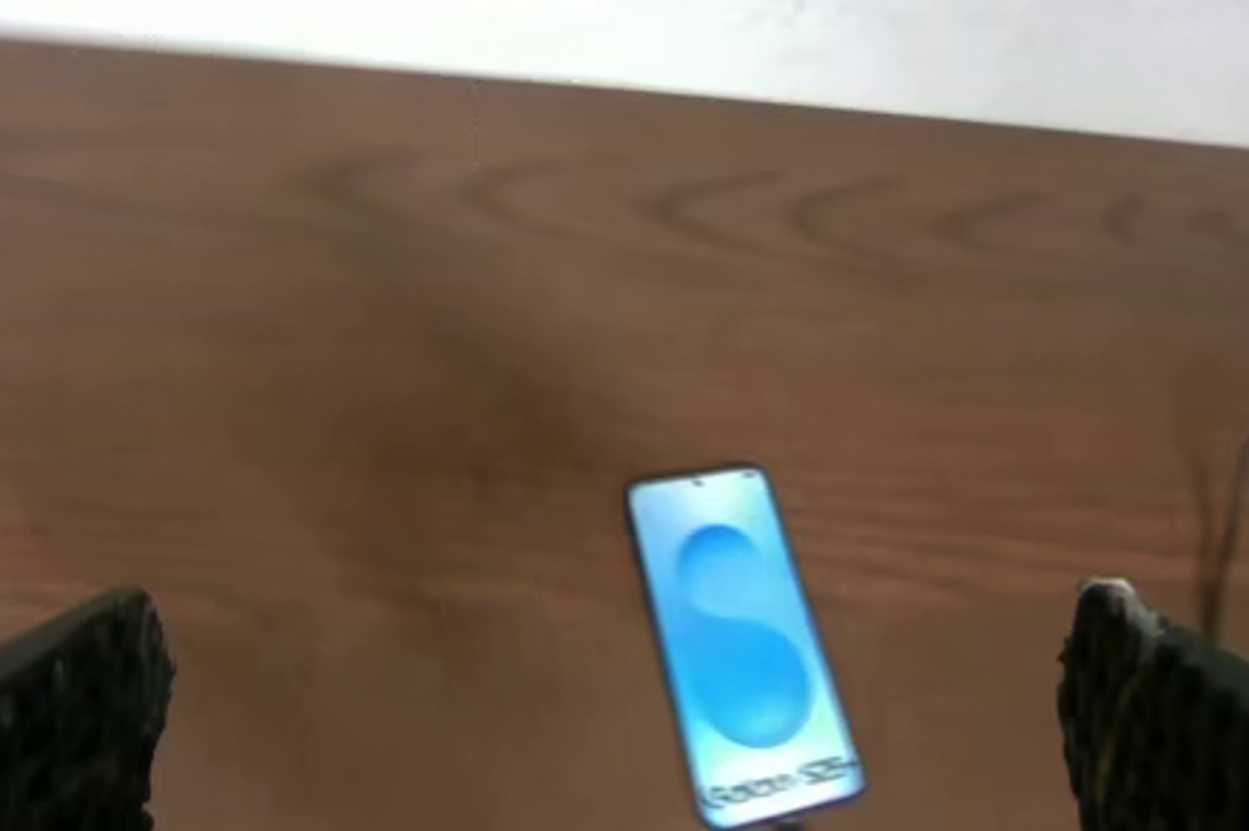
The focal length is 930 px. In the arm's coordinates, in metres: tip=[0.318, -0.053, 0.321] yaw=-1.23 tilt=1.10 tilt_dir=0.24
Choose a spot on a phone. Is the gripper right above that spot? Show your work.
Phone: at (772, 755)
Going straight down, the gripper lands: below the image
Error right in the image ~ 0.129 m
Error up in the image ~ 0.056 m
Image right, in the arm's axes = (cos(yaw), sin(yaw)) = (cos(-1.23), sin(-1.23)) = (0.334, -0.942)
Image up, in the arm's axes = (-sin(yaw), cos(yaw)) = (0.942, 0.334)
Move = error right * image right + error up * image up = 0.129 * (0.334, -0.942) + 0.056 * (0.942, 0.334) = (0.096, -0.103) m
Target = tip + move = (0.318, -0.053) + (0.096, -0.103) = (0.414, -0.156) m
Distance to move = sqrt(0.096**2 + (-0.103)**2) = 0.141 m
Lined up (within 0.02 m)? 0.141 >= 0.02, so no
